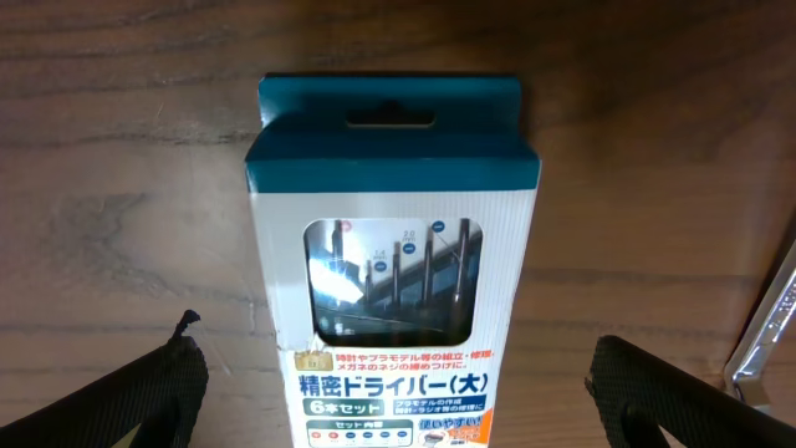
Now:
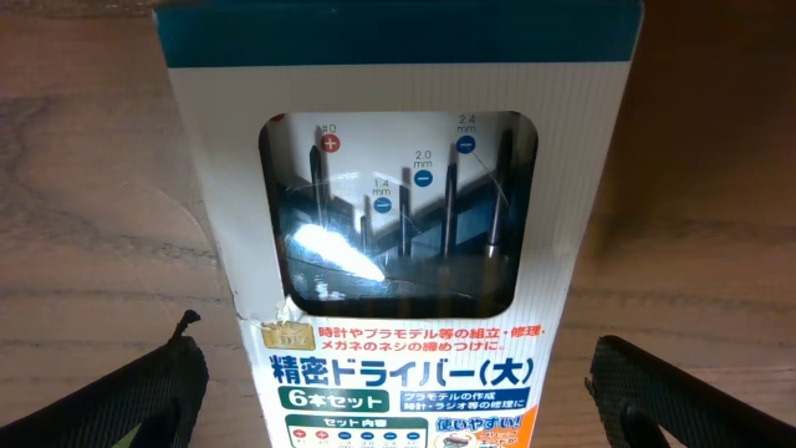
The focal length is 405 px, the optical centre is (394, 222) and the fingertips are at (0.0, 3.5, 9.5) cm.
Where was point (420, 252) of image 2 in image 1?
[407, 299]
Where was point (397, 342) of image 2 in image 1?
[391, 364]
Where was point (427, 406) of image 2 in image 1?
[412, 410]
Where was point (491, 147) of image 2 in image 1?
[455, 229]
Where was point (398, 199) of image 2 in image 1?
[392, 264]
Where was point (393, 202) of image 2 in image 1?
[388, 264]
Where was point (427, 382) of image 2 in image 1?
[412, 392]
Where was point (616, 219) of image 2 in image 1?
[545, 271]
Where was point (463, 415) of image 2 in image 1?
[438, 416]
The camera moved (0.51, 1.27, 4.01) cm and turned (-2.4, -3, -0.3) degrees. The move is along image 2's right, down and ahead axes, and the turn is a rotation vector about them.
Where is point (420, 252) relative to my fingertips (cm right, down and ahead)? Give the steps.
In image 1: (407, 299)
Lens distortion: small
Without the rotation = (407, 299) rotated by (2.4, 3, 0.3) degrees = (428, 282)
Parallax in y = 282 - 252 = 30 px
Pixels from centre = 282 - 222 = 60 px
Depth = (focal length × move down - pixels from centre × move ahead) / parallax = (405 × 1.27 - 60 × 4.01) / 30 = (514.35 - 240.6) / 30 = 273.75 / 30 = 9.1 cm
Right of the camera = (x - centre x) × depth / focal length = (420 - 394) × 9.1 / 405 = 0.6 cm
Down from the camera = (y - centre y) × depth / focal length = (252 - 222) × 9.1 / 405 = 0.7 cm
Offset = (right, down, depth) - fingertips = (0.6, 0.7, 9.1) - (0.0, 3.5, 9.5) = (0.6, -2.8, -0.4) cm
If I closed now, would that point be between the fingertips? no
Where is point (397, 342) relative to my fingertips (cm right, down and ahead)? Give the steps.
In image 1: (391, 364)
Lens distortion: small
Without the rotation = (391, 364) rotated by (2.4, 3, 0.3) degrees = (411, 345)
Parallax in x = 411 - 397 = 14 px
Pixels from centre = 411 - 394 = 17 px
Depth = (focal length × move right - pixels from centre × move ahead) / parallax = (405 × 0.51 - 17 × 4.01) / 14 = (206.55 - 68.17) / 14 = 138.38 / 14 = 9.9 cm
Right of the camera = (x - centre x) × depth / focal length = (397 - 394) × 9.9 / 405 = 0.1 cm
Down from the camera = (y - centre y) × depth / focal length = (342 - 222) × 9.9 / 405 = 2.9 cm
Offset = (right, down, depth) - fingertips = (0.1, 2.9, 9.9) - (0.0, 3.5, 9.5) = (0.1, -0.6, 0.4) cm
If I closed now, would that point be between the fingertips? maybe
